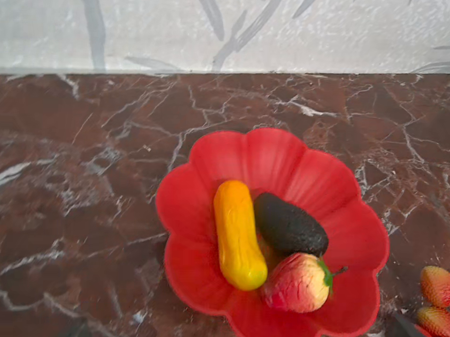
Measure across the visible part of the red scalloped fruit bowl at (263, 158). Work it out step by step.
True size ≈ 24.6 cm
Edges: (172, 170), (377, 311)
Size in the image = √((377 − 172)² + (311 − 170)²) = 249 px
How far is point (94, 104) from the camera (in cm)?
46.9
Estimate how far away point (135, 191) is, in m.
0.390
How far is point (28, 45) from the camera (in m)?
0.492
